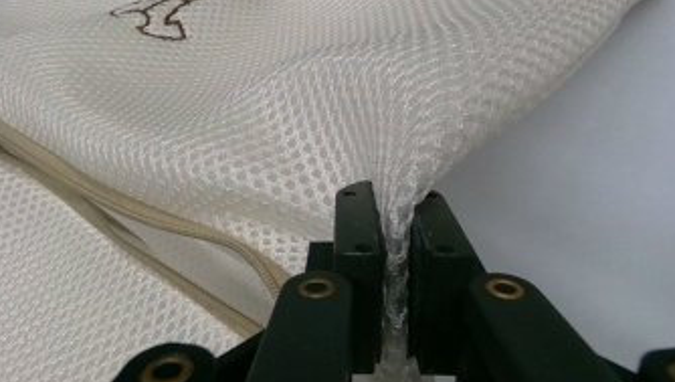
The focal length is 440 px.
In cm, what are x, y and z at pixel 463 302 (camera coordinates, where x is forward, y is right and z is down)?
(7.0, 2.0, 1.8)

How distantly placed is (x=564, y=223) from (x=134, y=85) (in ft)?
0.603

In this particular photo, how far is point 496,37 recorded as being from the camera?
0.123m

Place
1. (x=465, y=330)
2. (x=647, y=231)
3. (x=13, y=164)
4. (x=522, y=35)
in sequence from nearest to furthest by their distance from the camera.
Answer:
(x=465, y=330)
(x=522, y=35)
(x=647, y=231)
(x=13, y=164)

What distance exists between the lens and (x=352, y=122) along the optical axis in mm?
126

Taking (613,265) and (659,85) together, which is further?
(659,85)

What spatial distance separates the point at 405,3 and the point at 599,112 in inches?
3.66

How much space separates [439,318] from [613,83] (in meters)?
0.152

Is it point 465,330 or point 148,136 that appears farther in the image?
point 148,136

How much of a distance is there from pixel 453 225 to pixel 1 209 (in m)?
0.190

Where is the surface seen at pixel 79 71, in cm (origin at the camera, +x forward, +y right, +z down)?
(20.1, -11.6, -5.4)

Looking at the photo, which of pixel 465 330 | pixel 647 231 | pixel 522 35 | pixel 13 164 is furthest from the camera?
pixel 13 164

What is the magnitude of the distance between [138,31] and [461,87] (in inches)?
7.13

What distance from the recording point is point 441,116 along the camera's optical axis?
102mm

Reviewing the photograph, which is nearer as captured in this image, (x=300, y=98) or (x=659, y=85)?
(x=300, y=98)

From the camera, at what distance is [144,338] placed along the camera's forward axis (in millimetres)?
136

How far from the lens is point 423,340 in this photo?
77 mm

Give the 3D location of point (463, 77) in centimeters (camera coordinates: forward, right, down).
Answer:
(11.0, 3.2, -2.8)

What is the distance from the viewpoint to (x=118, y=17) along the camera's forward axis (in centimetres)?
23.3

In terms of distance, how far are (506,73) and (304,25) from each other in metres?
0.129

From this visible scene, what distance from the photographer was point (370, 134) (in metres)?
0.118

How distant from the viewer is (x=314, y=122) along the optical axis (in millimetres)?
135

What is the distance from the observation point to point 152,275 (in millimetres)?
149
